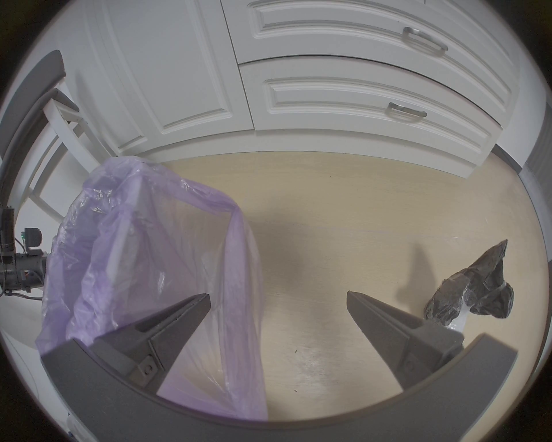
Q1. Estimate how far from the lens pixel (x=270, y=98) is.
A1. 11.9 in

Q2. Who is nearer to the camera, pixel (x=366, y=322) or pixel (x=368, y=201)?
A2. pixel (x=366, y=322)

Q3. Which is farther out, pixel (x=211, y=135) or pixel (x=332, y=90)?
A3. pixel (x=211, y=135)

